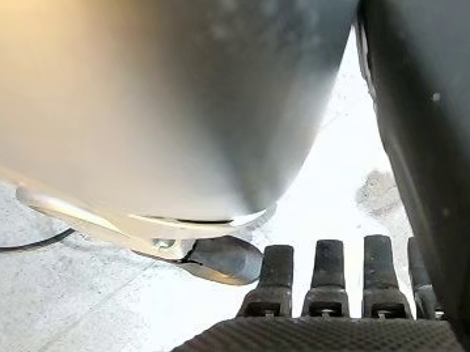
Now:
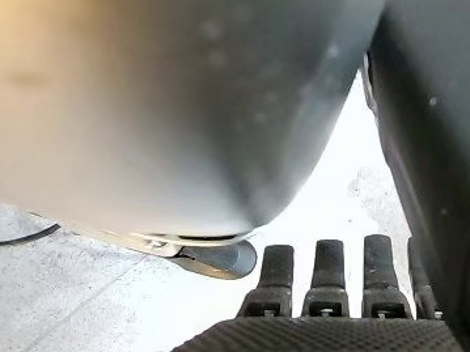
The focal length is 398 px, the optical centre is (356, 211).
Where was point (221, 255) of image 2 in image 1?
[229, 261]
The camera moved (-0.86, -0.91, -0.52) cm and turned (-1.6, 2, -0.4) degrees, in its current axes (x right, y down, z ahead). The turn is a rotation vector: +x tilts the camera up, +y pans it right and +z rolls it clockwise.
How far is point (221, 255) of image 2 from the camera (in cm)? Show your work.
Match in image 1: (229, 261)
Lens distortion: small
Corrected for the turn = (229, 261) rotated by (1.6, -2, 0.4) degrees = (214, 249)
Shift in x = 214 - 221 = -7 px, too small to triangulate
Depth ≈ 53.0 cm
